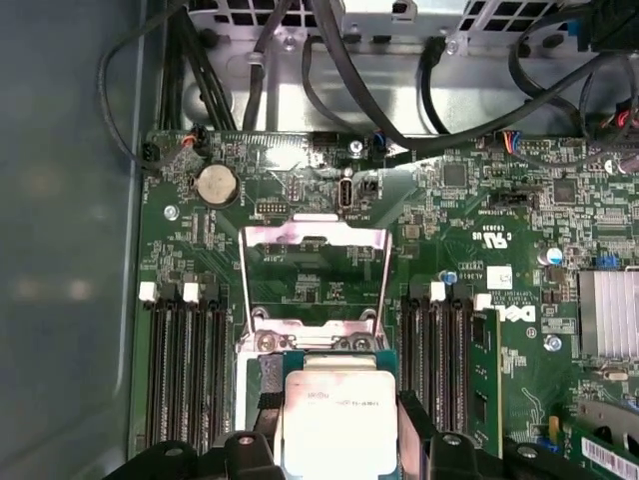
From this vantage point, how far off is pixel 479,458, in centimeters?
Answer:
10.5 centimeters.
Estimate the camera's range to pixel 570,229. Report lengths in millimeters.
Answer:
204 millimeters.
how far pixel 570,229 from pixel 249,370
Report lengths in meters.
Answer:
0.180 meters.
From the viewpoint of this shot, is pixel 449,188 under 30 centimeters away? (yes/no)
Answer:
Yes.
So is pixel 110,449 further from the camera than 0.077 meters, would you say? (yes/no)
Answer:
Yes.
